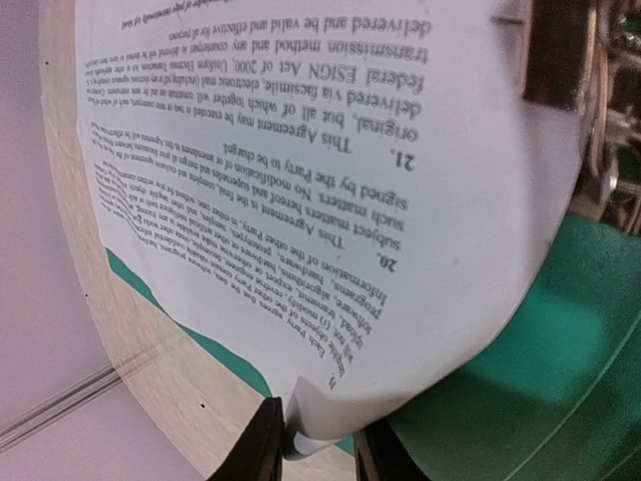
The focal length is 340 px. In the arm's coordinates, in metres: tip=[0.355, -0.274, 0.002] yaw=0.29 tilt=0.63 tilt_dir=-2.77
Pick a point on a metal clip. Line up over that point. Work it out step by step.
Metal clip: pixel (582, 44)
Spot straight below the gripper: (318, 413)
Gap right in the image ≈ 0.039 m
Gap up in the image ≈ 0.098 m
Image right, in the arm's axes = (cos(yaw), sin(yaw)) = (cos(0.29), sin(0.29)) = (0.958, 0.286)
Image up, in the arm's axes = (-sin(yaw), cos(yaw)) = (-0.286, 0.958)
Move = gap right × image right + gap up × image up = 0.039 × (0.958, 0.286) + 0.098 × (-0.286, 0.958) = (0.009, 0.105) m
New position = tip + move = (0.355, -0.274) + (0.009, 0.105) = (0.364, -0.169) m
Length of the move = √(0.009² + 0.105²) = 0.105 m
Lined up before moving (within 0.02 m)? 0.105 ≥ 0.02, so no
